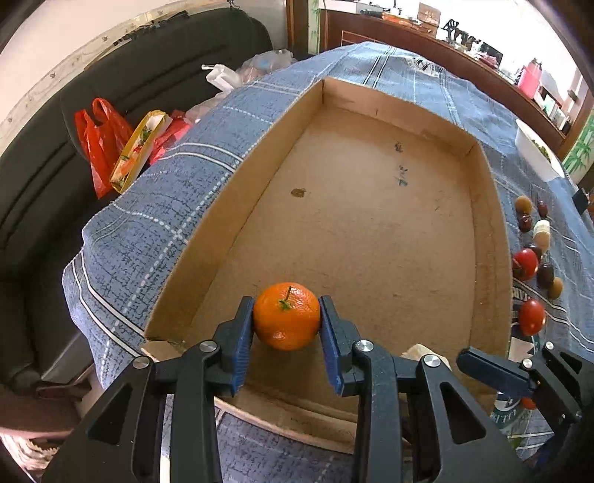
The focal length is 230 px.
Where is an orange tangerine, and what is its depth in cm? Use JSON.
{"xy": [286, 316], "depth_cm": 9.9}
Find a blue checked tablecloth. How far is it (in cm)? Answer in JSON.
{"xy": [156, 207], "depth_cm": 15.2}
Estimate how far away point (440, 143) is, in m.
0.213
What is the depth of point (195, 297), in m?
0.128
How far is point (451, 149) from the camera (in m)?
0.209
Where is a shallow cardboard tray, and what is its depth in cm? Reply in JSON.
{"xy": [237, 178], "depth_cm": 14.0}
